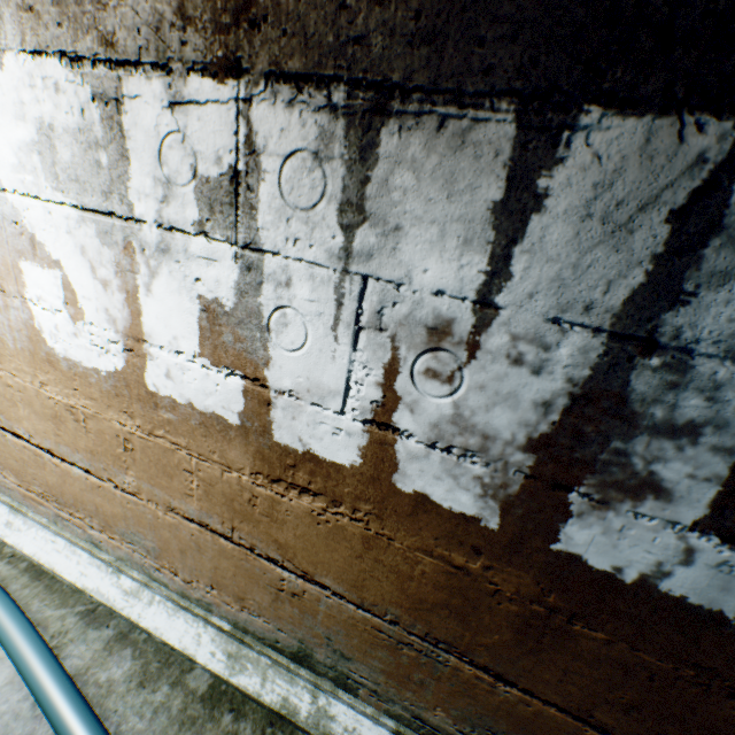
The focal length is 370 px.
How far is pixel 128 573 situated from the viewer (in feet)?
5.11

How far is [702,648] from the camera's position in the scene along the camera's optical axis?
0.77 m

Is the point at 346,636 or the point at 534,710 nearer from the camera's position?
the point at 534,710

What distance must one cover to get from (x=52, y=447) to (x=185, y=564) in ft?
2.36

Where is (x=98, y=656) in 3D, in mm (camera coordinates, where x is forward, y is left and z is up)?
(1413, 1036, -1111)

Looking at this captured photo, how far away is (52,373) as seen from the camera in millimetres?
1309

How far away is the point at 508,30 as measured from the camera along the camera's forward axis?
56cm

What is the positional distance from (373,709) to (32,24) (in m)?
2.18

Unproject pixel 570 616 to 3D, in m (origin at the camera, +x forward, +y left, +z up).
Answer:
(0.86, -0.48, -0.59)

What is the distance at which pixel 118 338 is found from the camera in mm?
1118

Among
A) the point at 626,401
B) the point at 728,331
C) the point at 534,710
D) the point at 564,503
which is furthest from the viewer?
the point at 534,710

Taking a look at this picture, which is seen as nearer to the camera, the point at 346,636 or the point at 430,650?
the point at 430,650

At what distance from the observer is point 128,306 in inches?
41.6

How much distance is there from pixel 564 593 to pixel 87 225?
1536 mm

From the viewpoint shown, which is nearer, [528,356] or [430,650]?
[528,356]

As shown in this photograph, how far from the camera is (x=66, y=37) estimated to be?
0.84 metres

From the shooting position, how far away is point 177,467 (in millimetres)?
1225

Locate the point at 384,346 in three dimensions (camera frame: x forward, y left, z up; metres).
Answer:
(0.81, -0.04, 0.05)

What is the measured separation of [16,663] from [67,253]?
1.45m

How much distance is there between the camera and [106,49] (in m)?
0.82

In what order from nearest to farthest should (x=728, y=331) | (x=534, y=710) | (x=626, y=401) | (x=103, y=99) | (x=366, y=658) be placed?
(x=728, y=331)
(x=626, y=401)
(x=103, y=99)
(x=534, y=710)
(x=366, y=658)

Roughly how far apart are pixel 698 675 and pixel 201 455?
1.35 m

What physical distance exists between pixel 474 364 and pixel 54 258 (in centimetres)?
126
